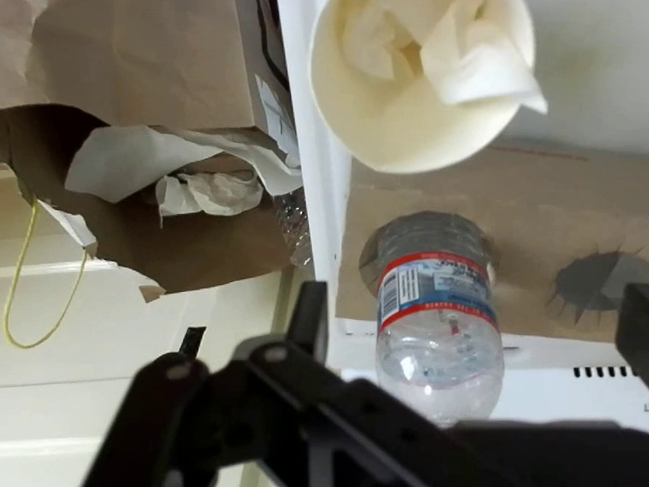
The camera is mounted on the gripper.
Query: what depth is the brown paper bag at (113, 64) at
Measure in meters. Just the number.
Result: 0.467
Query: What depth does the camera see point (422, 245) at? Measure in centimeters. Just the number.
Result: 28.0
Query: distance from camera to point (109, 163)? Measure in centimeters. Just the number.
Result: 59.8
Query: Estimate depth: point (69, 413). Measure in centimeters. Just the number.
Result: 80.4
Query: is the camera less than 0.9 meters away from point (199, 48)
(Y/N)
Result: Y
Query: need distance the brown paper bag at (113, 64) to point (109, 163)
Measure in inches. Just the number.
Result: 6.1
